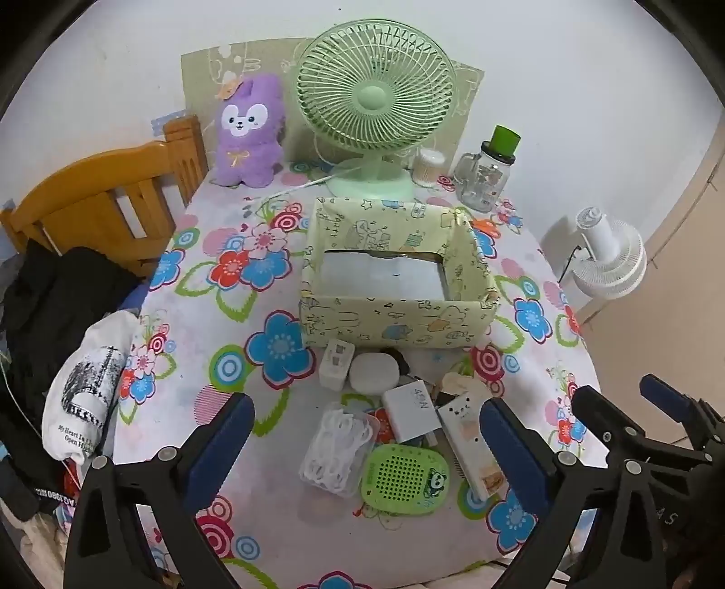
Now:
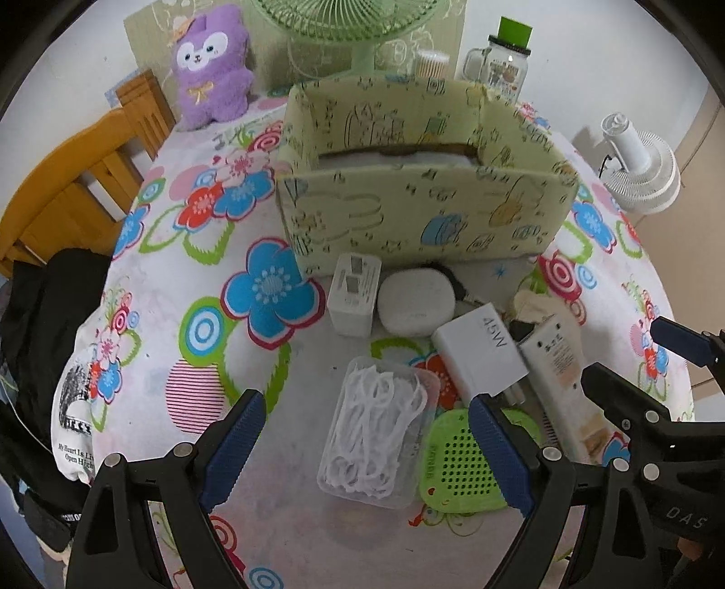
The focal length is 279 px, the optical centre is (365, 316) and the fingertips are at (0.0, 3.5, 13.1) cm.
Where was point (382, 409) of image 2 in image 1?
[343, 436]
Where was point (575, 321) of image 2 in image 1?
[491, 396]
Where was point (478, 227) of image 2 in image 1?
[420, 331]
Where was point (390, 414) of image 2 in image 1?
[348, 439]
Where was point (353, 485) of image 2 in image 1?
[320, 479]
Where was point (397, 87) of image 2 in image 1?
[389, 210]
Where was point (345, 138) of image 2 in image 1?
[346, 242]
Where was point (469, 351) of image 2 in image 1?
[402, 409]
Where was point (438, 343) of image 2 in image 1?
[384, 401]
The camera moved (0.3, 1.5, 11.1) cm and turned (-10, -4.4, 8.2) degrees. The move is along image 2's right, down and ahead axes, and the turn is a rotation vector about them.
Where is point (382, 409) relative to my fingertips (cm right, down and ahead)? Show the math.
In image 1: (343, 436)
Lens distortion: too large to triangulate
Depth by eye: about 15.9 cm
Right of the camera: about 1.0 cm
Down from the camera: about 5.5 cm
Offset = (right, down, depth) - fingertips = (1.0, 5.5, 15.9) - (0.0, 3.5, 13.1) = (1.0, 2.0, 2.8) cm
Is that point where the fingertips would close? no
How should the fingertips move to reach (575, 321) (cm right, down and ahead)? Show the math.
In image 1: (491, 396)
Lens distortion: too large to triangulate
Depth by eye: about 19.0 cm
Right of the camera: about 18.1 cm
Down from the camera: about 0.4 cm
Offset = (right, down, depth) - fingertips = (18.1, 0.4, 19.0) - (0.0, 3.5, 13.1) = (18.1, -3.1, 5.9) cm
Is that point where the fingertips would close? no
